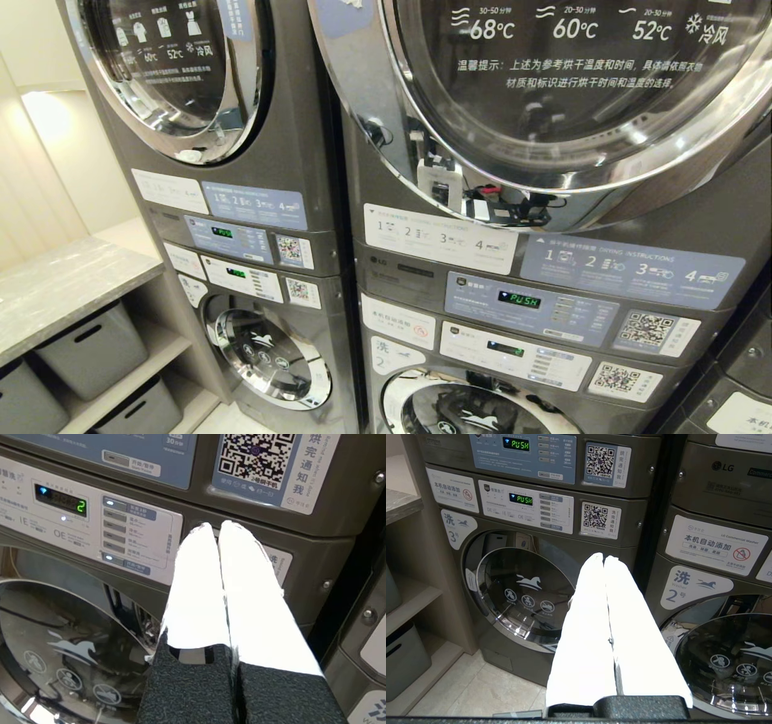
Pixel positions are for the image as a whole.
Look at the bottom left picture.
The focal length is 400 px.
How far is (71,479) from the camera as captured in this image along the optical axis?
1.461 ft

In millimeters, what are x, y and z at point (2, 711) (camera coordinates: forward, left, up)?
(907, 422, -289)

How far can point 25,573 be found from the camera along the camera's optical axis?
59.8cm

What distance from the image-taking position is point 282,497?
1.252 feet

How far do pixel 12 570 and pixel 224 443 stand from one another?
15.58 inches

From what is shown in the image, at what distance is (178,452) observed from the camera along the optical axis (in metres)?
0.380

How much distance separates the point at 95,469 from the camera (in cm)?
42.4

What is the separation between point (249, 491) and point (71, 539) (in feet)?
0.776

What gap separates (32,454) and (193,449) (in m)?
0.193

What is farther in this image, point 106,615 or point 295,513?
point 106,615

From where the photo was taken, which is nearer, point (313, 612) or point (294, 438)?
point (294, 438)

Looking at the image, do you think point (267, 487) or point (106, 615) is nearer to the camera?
point (267, 487)

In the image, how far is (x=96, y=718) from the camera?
79.5cm

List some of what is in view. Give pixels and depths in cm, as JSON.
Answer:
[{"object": "control panel", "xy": [75, 508], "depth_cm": 47.0}]

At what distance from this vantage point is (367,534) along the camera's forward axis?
430mm

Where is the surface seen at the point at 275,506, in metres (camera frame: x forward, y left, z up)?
(0.390, -0.078, 0.071)

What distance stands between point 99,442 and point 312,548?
239 millimetres

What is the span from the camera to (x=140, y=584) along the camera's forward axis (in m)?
0.514
